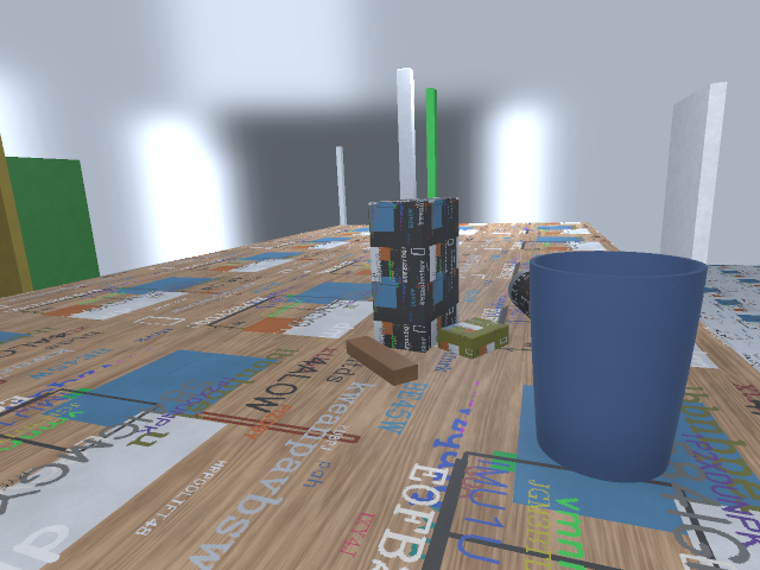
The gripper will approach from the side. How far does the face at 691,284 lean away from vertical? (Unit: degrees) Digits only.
2
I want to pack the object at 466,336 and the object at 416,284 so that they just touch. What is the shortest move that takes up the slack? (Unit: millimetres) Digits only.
7
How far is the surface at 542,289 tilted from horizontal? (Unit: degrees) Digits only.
88
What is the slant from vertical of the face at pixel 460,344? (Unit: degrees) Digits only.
0
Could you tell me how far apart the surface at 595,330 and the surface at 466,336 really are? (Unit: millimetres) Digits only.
198
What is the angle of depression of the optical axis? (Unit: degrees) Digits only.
12
